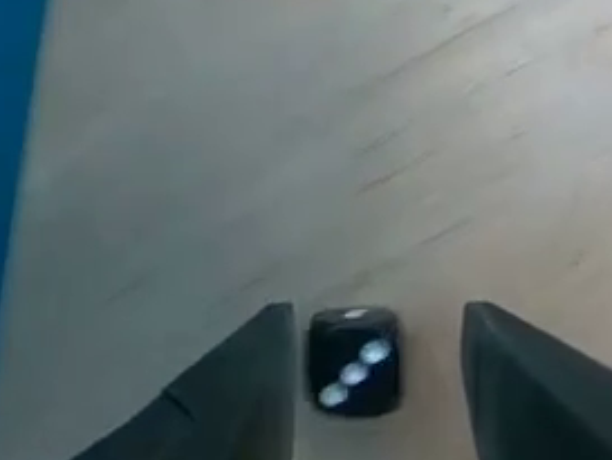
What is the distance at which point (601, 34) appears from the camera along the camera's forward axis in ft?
0.352

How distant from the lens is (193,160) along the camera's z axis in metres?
0.117

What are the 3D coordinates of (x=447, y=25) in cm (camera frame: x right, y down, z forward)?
(2.2, -3.1, 11.0)

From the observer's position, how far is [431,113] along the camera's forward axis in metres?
0.112

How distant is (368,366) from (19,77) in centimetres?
7.0

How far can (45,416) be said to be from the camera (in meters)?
0.125

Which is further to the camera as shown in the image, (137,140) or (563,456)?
(137,140)

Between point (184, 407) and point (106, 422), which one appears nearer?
point (184, 407)

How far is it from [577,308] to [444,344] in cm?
2.1

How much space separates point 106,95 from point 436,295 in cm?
6.2

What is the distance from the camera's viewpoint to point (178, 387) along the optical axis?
7.7 centimetres

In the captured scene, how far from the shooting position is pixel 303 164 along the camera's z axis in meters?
0.115

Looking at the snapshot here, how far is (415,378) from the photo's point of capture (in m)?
0.116

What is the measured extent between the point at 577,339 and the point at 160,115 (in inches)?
2.94

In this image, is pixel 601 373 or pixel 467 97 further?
pixel 467 97

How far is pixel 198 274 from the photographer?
4.68 inches

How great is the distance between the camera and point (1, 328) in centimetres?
12.4

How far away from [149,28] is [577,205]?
7.3cm

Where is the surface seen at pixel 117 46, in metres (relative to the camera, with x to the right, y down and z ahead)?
(-0.031, -0.030, 0.117)

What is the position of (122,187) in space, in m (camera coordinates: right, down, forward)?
(-0.030, -0.007, 0.119)
